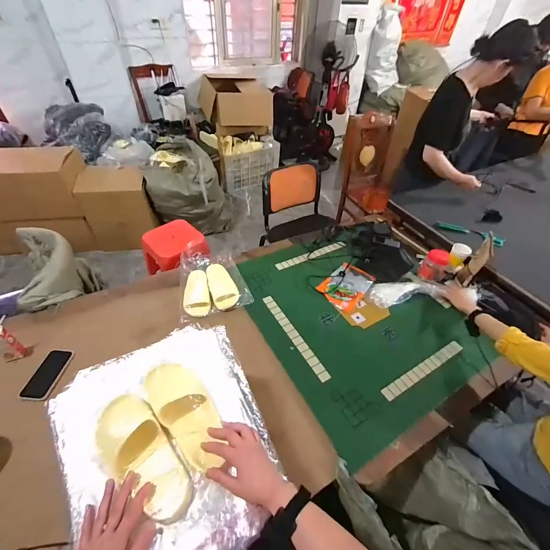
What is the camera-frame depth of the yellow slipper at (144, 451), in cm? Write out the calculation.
Edges: (106, 406), (183, 516)
True size across the view ≈ 24.5 cm
Size in the image = √((183 - 106)² + (516 - 406)²) = 134 px
Focal length ≈ 280 px
Distance from the camera = focal length · true size / size in the image = 280 · 24.5 / 134 = 51.2 cm
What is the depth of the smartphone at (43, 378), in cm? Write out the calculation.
Edges: (66, 350), (29, 400)
True size across the view ≈ 19.2 cm
Size in the image = √((66 - 29)² + (400 - 350)²) = 62 px
Distance from the camera = focal length · true size / size in the image = 280 · 19.2 / 62 = 86.7 cm
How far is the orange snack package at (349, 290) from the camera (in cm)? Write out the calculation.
Edges: (365, 271), (333, 306)
True size across the view ≈ 20.4 cm
Size in the image = √((365 - 333)² + (306 - 271)²) = 47 px
Distance from the camera = focal length · true size / size in the image = 280 · 20.4 / 47 = 121.5 cm
